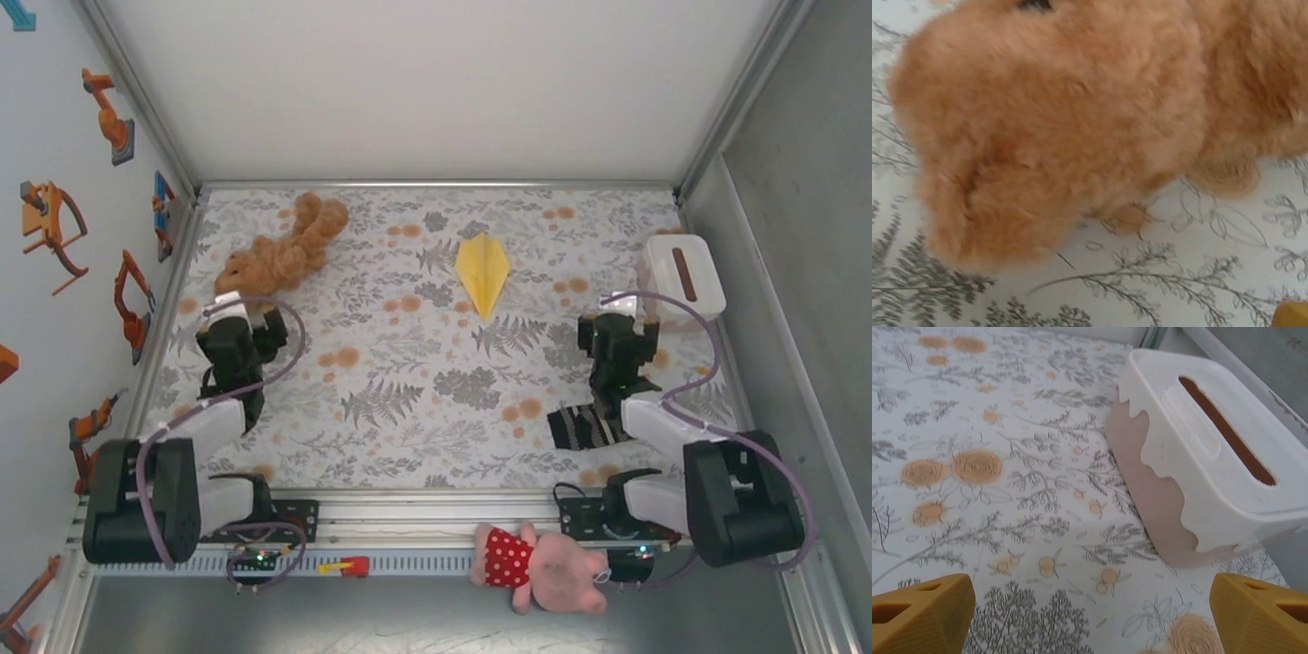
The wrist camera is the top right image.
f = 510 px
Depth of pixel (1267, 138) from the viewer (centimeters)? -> Around 20.5 cm.
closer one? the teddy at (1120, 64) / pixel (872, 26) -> The closer one is the teddy at (1120, 64).
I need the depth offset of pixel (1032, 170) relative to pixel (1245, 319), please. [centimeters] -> Close to -5.1 cm.
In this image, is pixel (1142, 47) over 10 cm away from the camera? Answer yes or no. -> Yes
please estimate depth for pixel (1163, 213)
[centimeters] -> Depth: 23.4 cm.
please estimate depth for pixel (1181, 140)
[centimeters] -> 18.7 cm from the camera.
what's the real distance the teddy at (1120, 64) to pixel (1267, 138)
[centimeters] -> Roughly 7.3 cm in a straight line.
